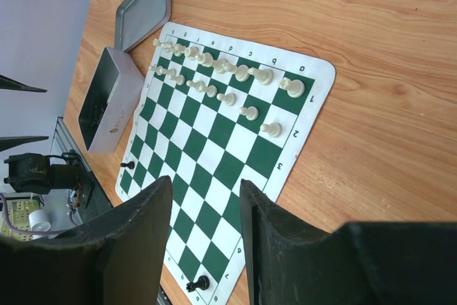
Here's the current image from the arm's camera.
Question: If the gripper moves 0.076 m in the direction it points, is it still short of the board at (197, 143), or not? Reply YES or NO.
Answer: YES

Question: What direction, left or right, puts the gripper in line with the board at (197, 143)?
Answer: Pretty sure it's left.

